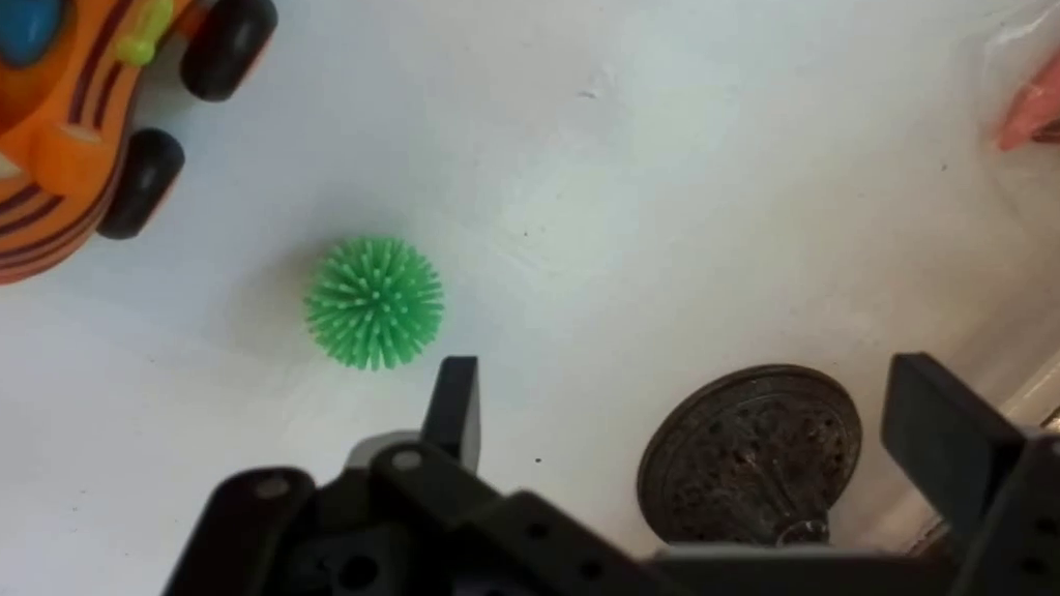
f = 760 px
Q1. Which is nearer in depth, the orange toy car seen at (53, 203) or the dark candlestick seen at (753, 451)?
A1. The orange toy car is closer.

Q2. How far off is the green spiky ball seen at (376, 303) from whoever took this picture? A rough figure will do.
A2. I'd say 20 cm.

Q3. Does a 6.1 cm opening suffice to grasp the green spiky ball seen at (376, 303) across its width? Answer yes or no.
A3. Yes.

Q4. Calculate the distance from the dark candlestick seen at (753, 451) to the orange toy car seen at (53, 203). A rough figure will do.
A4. Roughly 24 cm in a straight line.

